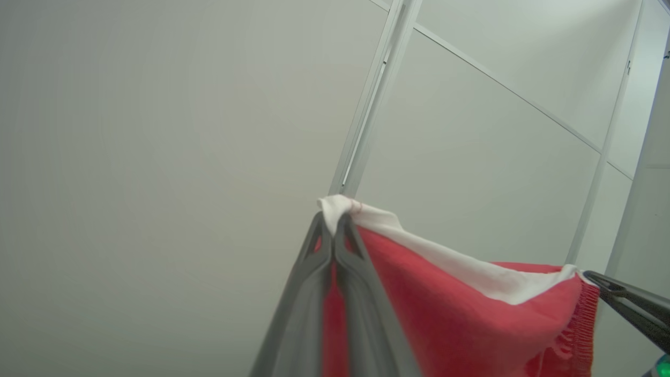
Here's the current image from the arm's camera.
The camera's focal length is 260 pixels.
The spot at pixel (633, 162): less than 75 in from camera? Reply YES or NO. YES.
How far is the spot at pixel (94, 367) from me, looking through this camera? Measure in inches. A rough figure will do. 21 in.
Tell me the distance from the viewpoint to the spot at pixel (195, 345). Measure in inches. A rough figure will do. 24 in.
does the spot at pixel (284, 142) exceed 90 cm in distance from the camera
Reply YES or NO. NO.
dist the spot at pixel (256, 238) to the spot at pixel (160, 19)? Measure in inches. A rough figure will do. 20 in.
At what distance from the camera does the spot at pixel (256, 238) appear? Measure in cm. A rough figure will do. 63 cm.
